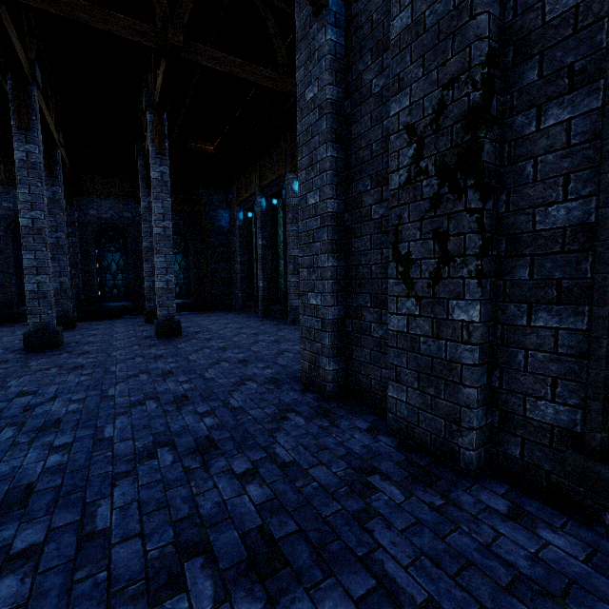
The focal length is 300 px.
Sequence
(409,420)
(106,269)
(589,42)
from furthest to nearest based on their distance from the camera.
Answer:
1. (106,269)
2. (409,420)
3. (589,42)

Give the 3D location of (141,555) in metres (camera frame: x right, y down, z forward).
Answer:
(-1.04, 1.59, 1.93)

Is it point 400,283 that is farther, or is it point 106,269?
point 106,269

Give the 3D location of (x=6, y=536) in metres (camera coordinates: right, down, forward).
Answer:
(-2.05, 1.59, 2.09)

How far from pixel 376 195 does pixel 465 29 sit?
1.64 metres

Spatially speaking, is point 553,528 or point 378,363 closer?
point 553,528

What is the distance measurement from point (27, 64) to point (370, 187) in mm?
9152

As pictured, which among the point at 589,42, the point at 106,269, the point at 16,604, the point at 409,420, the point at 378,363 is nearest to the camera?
the point at 16,604

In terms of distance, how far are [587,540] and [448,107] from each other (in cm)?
336

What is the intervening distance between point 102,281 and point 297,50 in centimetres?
1494

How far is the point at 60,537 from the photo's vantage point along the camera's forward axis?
6.82ft

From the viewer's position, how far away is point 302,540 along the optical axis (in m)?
2.03

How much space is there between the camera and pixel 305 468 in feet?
9.16

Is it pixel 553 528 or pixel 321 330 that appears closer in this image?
pixel 553 528

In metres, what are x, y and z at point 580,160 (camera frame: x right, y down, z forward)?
(1.93, -1.00, 2.12)

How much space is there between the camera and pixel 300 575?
5.86 ft

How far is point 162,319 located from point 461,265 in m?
8.96

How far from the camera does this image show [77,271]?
14406 mm

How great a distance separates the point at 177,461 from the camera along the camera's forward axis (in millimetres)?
2924

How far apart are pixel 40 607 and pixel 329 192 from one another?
4.43 m

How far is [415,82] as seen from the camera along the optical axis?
2.89 meters

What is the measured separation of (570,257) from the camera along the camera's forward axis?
2199mm

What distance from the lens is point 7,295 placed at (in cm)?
1304
